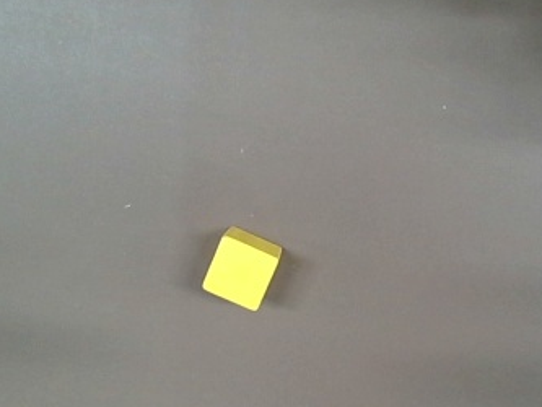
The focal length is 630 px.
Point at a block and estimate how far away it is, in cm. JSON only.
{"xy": [246, 259], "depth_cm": 51.3}
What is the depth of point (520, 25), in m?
0.513
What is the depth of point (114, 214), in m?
0.558
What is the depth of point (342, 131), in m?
0.536
